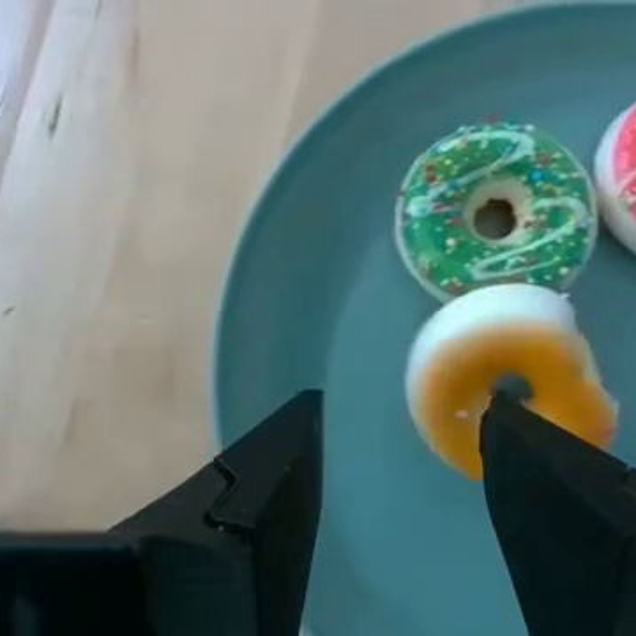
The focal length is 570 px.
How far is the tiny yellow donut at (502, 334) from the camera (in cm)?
12.2
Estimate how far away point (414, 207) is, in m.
0.139
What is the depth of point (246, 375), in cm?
14.7
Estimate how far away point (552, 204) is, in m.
0.135
